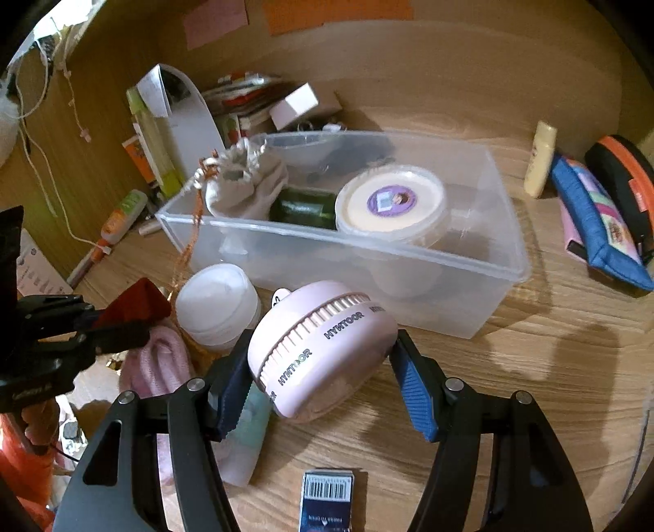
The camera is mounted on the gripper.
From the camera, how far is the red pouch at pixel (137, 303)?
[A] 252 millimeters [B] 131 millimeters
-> B
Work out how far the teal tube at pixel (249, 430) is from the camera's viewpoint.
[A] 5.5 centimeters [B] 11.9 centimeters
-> B
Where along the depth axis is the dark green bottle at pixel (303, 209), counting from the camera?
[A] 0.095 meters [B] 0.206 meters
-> B
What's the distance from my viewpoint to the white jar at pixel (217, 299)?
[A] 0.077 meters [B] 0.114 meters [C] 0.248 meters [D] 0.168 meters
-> D
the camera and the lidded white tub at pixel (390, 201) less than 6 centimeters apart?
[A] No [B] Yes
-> A
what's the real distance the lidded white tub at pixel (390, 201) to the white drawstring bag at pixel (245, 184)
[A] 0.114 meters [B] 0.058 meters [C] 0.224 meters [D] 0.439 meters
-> A
